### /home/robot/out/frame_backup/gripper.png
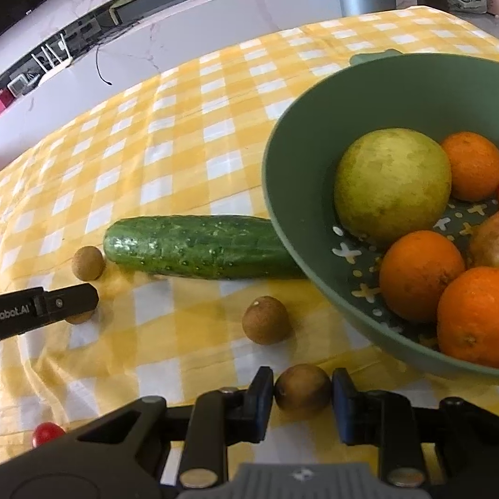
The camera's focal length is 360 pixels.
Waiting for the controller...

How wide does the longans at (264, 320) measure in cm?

2.5cm

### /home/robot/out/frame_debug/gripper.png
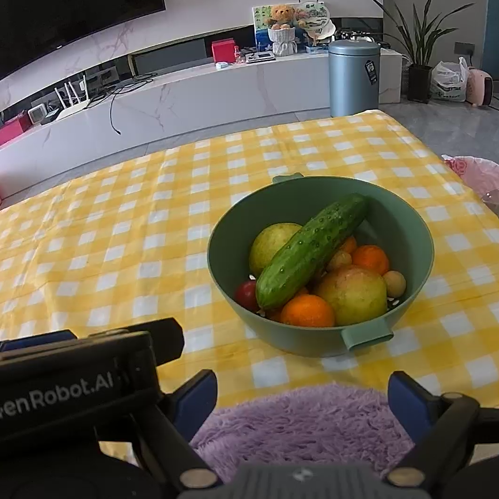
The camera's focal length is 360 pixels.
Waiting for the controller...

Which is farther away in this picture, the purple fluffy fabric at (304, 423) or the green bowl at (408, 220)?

the green bowl

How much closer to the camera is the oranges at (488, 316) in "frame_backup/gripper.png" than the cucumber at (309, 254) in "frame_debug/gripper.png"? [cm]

17.1cm

